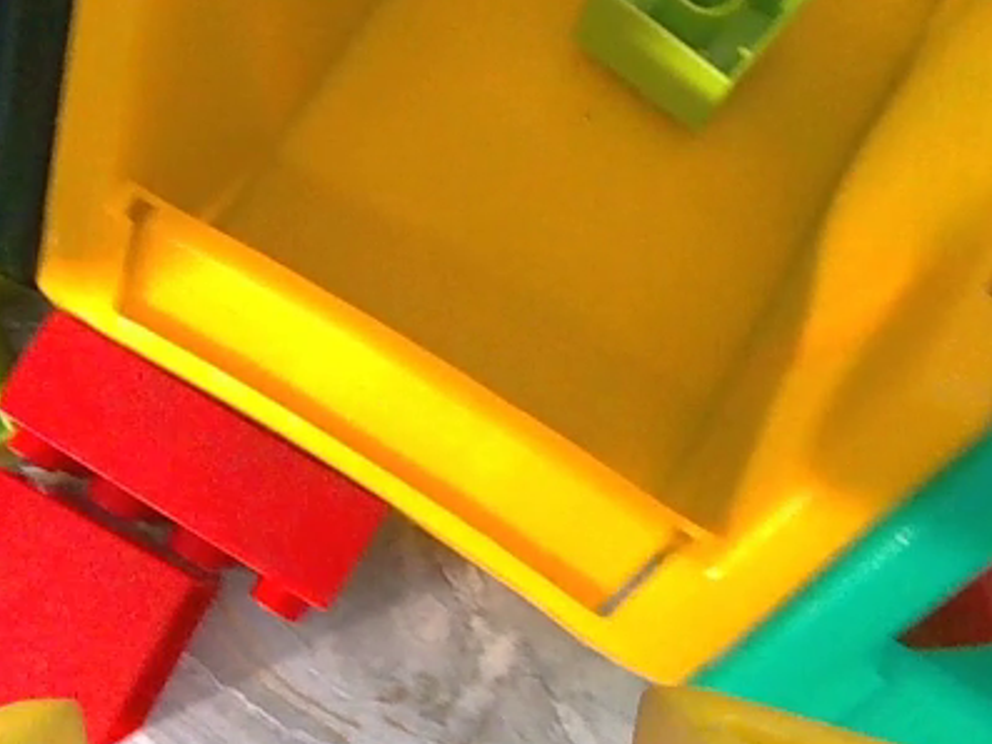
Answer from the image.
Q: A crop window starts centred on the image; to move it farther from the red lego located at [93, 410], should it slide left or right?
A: Right
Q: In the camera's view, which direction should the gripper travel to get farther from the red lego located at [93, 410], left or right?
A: Right
